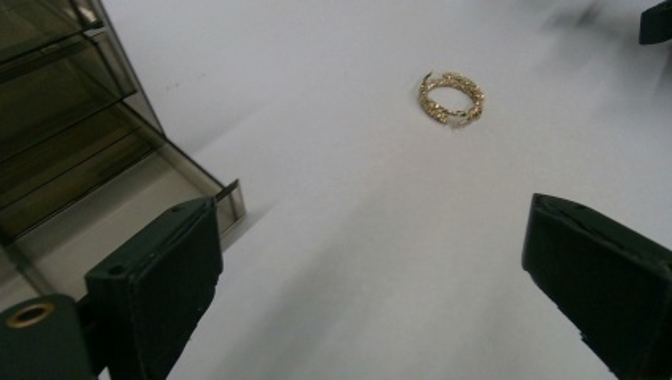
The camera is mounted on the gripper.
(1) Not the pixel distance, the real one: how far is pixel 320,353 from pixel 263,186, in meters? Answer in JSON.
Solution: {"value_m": 0.089}
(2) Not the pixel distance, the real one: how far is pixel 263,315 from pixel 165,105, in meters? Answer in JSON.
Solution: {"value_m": 0.145}
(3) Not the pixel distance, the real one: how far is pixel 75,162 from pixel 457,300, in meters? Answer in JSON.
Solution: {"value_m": 0.202}
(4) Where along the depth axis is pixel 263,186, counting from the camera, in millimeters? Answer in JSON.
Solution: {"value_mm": 186}
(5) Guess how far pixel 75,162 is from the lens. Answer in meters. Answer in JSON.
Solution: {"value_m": 0.175}
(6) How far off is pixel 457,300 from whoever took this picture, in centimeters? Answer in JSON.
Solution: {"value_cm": 16.0}
